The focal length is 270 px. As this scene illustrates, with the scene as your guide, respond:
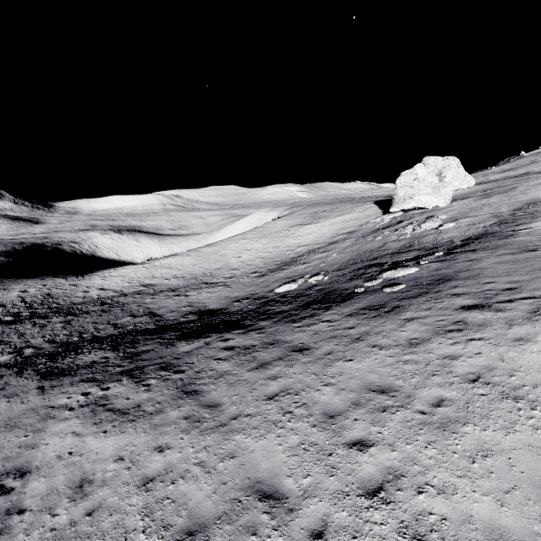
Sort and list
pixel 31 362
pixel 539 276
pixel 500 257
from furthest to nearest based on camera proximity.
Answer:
pixel 31 362 → pixel 500 257 → pixel 539 276

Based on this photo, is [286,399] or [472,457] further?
[286,399]

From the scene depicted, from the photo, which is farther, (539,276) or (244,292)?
(244,292)

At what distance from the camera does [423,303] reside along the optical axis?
11953 mm

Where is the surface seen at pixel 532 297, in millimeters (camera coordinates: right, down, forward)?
(9710, 1020, 10039)

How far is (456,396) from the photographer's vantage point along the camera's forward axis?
280 inches

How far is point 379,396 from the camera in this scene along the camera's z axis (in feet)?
25.9

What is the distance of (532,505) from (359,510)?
9.82 ft

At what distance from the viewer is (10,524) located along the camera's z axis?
724cm

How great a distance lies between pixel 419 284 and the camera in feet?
46.9

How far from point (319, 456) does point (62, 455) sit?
8.86 m

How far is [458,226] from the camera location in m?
22.8

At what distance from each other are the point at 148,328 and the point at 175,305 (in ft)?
20.0

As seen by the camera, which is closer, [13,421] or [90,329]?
[13,421]

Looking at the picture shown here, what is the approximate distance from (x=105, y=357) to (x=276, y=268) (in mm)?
20399

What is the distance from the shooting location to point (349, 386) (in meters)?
8.59

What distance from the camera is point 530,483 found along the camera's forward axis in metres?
5.05

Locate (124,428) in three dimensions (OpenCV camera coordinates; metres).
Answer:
(-5.27, 5.70, 9.78)

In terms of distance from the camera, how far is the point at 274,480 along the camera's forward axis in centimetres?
648

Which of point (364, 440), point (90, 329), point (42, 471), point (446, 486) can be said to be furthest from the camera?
point (90, 329)

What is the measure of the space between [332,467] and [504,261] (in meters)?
14.0

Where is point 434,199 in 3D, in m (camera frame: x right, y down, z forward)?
(20.21, -8.78, 33.25)

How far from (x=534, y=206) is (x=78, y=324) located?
41.8 metres
